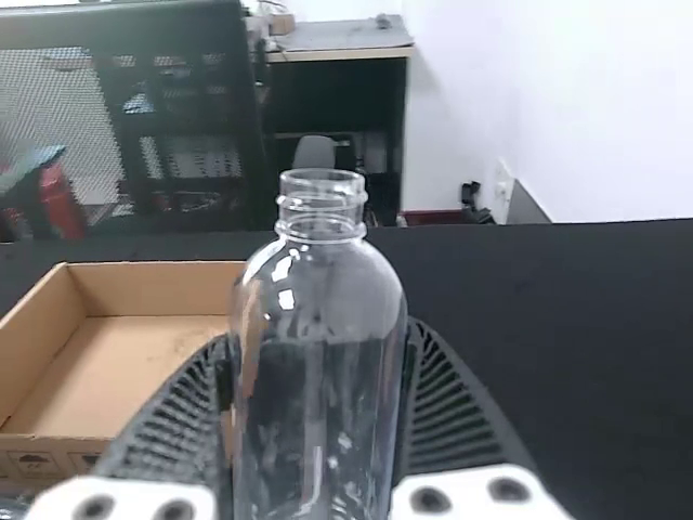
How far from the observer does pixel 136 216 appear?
69.2cm

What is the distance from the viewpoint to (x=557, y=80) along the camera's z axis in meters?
1.102

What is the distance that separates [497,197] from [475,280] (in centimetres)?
123.3

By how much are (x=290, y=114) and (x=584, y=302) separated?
143.8 cm

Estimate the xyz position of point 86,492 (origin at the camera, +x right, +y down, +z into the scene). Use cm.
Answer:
(-3.9, 3.6, 7.5)

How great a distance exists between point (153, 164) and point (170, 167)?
0.072 ft

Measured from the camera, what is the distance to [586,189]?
40.71 inches

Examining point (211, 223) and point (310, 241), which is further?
point (211, 223)

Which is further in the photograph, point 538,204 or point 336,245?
point 538,204

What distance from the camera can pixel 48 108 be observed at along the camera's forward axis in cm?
60.9

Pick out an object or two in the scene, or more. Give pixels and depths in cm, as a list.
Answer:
- box [42,324]: 34.0 cm

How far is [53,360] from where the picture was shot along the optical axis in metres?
0.356

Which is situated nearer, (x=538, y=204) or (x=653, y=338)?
(x=653, y=338)

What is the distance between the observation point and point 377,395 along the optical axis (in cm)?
11.4

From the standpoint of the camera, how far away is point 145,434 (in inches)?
3.54

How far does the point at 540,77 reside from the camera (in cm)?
118.1

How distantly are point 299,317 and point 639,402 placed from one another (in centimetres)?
27.4

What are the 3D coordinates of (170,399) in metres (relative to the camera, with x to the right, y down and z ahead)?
(-0.035, 0.029, 0.100)
